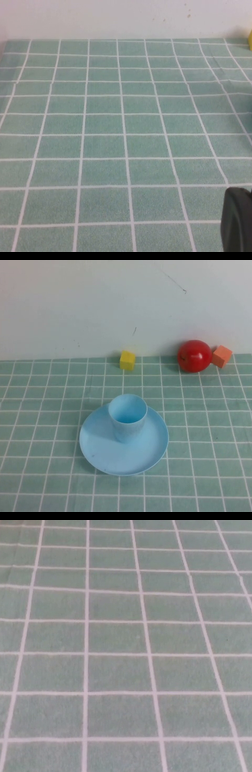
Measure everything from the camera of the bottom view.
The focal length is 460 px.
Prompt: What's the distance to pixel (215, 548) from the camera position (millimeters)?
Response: roughly 493mm

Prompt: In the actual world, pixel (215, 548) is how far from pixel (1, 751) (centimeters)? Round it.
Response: roughly 32cm

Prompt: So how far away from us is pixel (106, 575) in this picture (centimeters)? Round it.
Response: roughly 44cm

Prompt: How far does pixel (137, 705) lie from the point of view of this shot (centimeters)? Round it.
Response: roughly 32cm

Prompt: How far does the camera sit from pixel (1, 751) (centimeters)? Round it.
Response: roughly 28cm

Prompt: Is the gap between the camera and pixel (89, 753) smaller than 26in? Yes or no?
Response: yes

